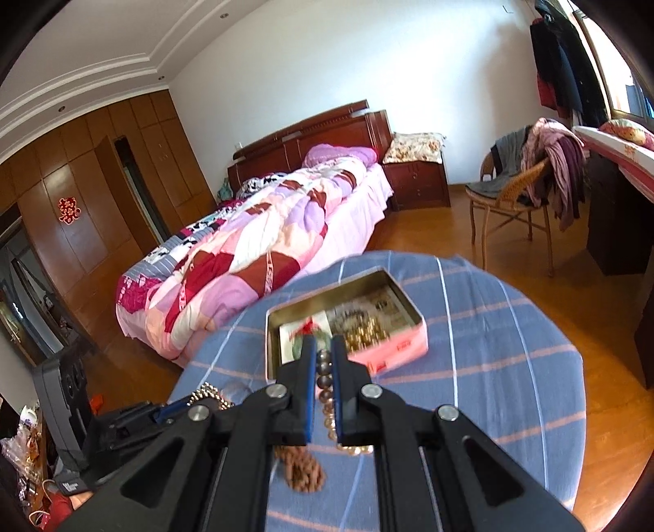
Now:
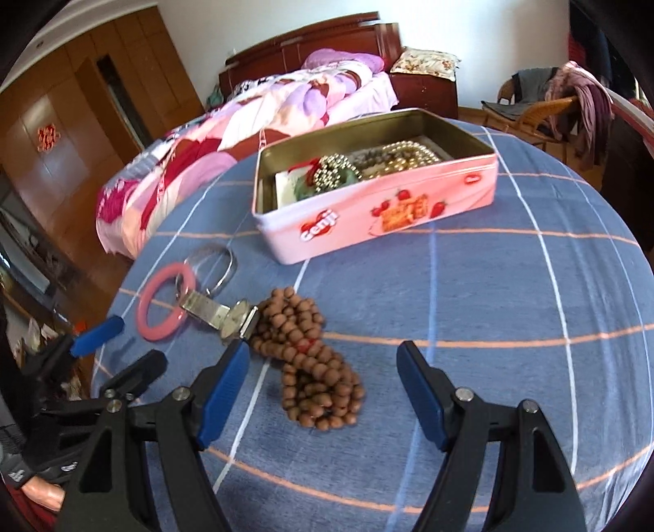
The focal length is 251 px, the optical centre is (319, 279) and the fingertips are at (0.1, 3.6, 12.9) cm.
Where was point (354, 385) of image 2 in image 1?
[320, 471]
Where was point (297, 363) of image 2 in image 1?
[292, 462]
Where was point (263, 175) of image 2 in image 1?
[270, 329]
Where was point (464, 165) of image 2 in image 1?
[397, 340]
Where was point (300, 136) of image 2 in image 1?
[296, 296]
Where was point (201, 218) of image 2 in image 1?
[228, 356]
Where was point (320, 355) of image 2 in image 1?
[304, 458]
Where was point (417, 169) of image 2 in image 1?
[365, 346]
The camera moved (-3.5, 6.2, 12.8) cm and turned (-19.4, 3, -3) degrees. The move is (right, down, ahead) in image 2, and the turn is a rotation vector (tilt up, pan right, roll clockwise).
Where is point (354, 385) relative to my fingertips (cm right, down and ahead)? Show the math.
Match in image 1: (320, 471)
Lens distortion: noticeable, but triangulation still works here
With the camera's turn undone = (320, 471) rotated by (19.4, -3, 3) degrees = (301, 360)
Disparity in x = 301 - 354 = -53 px
Pixels from centre = 301 - 319 = -18 px
Depth = (focal length * move right - pixels from centre * move ahead) / disparity = (251 * (-3.5) - (-18) * 12.8) / (-53) = (-878.5 - (-230.4)) / (-53) = -648.1 / (-53) = 12.2 cm
Right of the camera ≈ 1.8 cm
Down from the camera ≈ 5.5 cm
From the fingertips = (right, down, depth) - fingertips = (1.8, 5.5, 12.2) - (0.1, 3.6, 12.9) = (1.7, 1.9, -0.7) cm
Between the fingers? maybe
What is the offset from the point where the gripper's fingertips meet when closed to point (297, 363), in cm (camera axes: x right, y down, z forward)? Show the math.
Match in image 1: (292, 462)
Lens distortion: too large to triangulate
Depth ≈ 11.8 cm
Right of the camera ≈ -1.1 cm
Down from the camera ≈ 4.1 cm
From the fingertips = (right, down, depth) - fingertips = (-1.1, 4.1, 11.8) - (0.1, 3.6, 12.9) = (-1.2, 0.5, -1.1) cm
Between the fingers? yes
